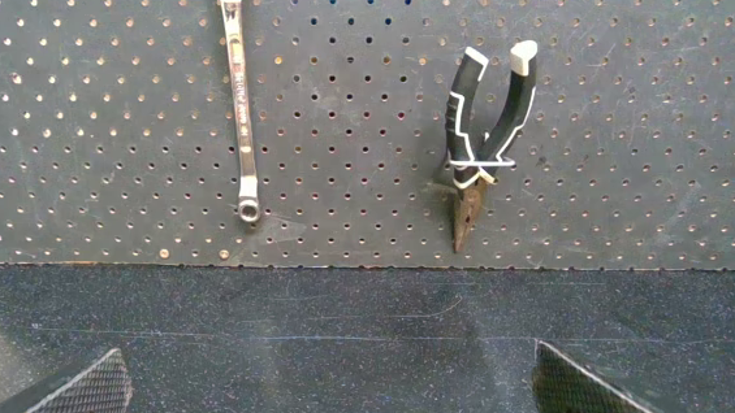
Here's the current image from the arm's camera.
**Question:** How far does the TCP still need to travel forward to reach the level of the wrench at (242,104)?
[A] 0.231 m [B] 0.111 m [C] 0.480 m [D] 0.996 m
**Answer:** [A] 0.231 m

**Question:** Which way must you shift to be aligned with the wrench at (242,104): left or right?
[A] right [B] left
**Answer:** [B] left

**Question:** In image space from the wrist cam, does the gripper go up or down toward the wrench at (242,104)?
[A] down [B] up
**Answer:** [B] up

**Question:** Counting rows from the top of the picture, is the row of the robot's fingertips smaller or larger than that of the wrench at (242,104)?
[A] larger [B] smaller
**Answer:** [A] larger

